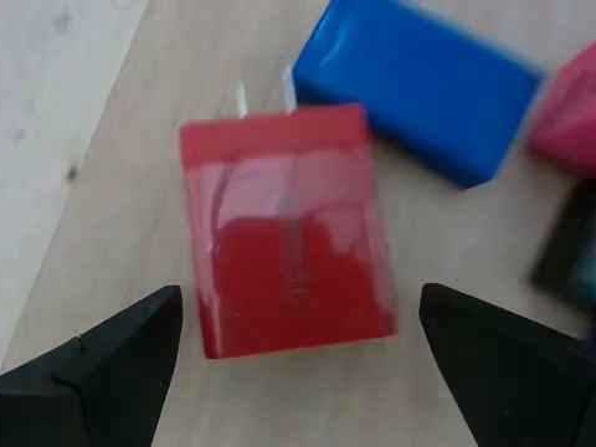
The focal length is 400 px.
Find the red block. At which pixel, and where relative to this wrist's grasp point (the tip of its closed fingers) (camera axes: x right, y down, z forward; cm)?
(291, 224), offset (-0.2, -2.0, -1.1)

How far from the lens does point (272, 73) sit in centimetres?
13.1

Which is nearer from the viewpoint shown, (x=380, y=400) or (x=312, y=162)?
(x=312, y=162)

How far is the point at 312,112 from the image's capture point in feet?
0.335

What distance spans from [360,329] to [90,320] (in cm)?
7.9

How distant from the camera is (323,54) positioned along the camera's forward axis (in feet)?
0.377

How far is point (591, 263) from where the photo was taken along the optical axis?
115mm

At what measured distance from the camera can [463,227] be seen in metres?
0.130

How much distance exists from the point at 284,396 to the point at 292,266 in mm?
46

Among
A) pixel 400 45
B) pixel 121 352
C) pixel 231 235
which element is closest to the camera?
pixel 121 352

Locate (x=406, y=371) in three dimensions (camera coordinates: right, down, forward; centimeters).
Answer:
(3.2, 4.5, 12.3)

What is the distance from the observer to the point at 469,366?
0.291ft

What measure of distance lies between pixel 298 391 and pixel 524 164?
0.330 ft

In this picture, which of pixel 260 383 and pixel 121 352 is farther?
pixel 260 383

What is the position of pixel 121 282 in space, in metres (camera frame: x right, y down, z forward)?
(-0.054, 0.018, 0.117)

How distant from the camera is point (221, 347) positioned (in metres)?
0.094

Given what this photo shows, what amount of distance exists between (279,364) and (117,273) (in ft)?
0.184

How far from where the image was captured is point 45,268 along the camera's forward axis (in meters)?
0.115
